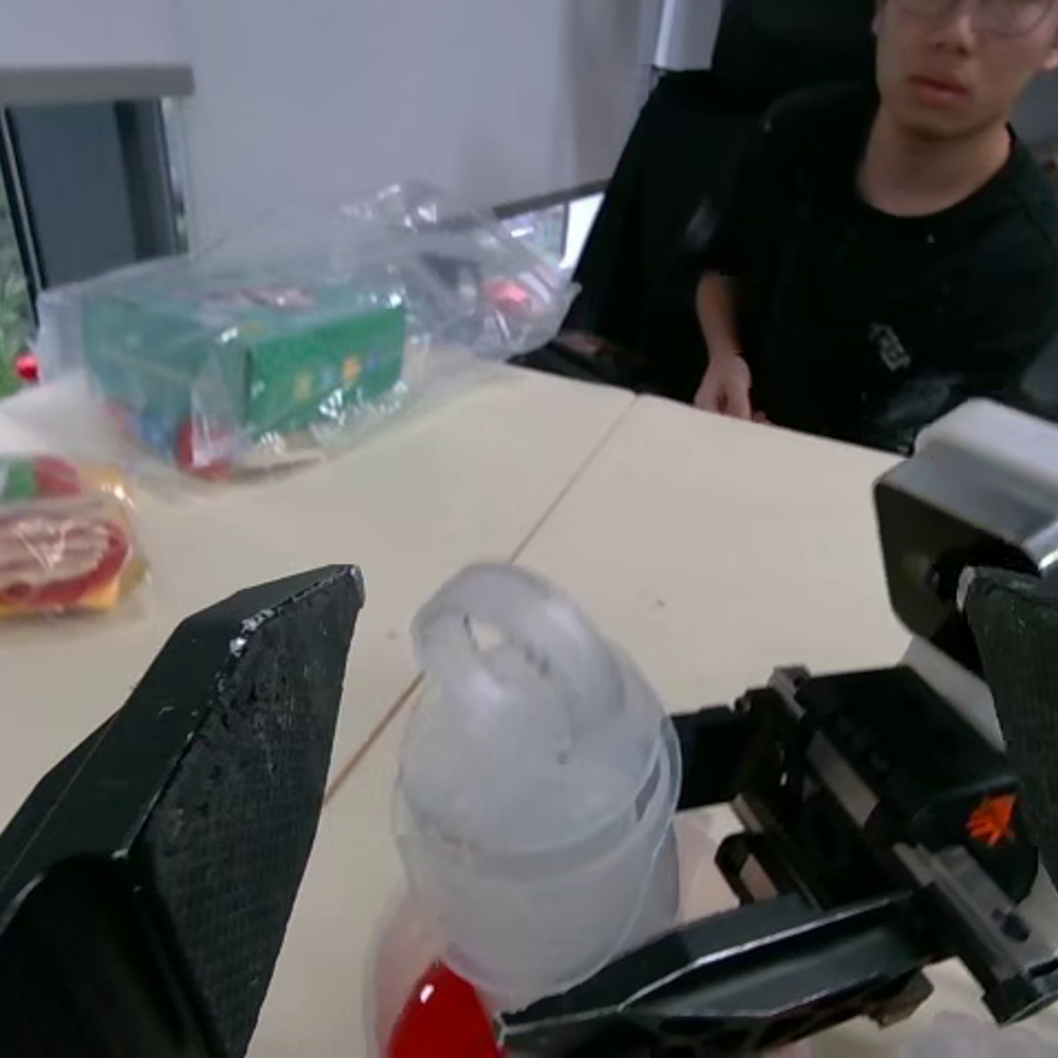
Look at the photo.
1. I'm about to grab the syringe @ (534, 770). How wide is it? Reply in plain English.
4.6 cm
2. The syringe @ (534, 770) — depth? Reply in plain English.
About 12.7 cm from the camera.
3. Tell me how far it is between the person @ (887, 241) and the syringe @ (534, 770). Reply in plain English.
About 89.7 cm.
